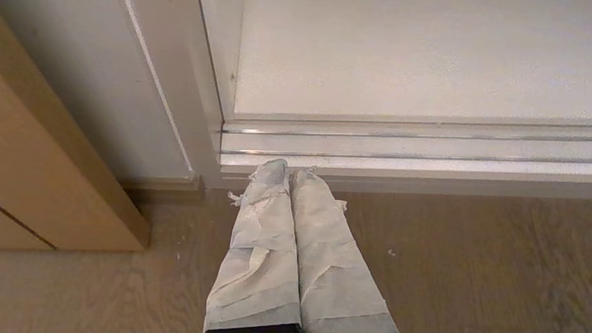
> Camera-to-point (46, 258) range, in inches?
28.4
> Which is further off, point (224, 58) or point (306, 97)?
point (306, 97)
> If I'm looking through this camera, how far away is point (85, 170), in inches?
19.2
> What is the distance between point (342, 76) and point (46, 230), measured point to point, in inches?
22.2
